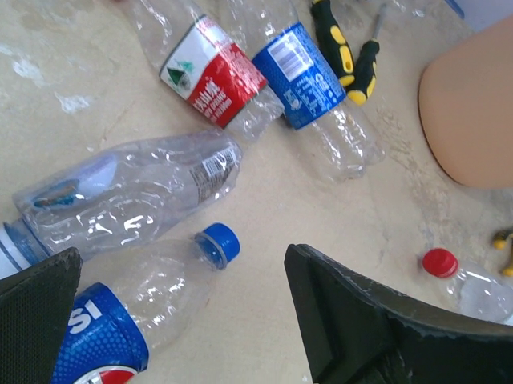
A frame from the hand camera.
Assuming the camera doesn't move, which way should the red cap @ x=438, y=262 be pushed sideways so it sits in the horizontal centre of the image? Left
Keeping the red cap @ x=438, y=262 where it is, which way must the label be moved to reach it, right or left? Right
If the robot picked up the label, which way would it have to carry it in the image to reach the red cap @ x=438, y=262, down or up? Down
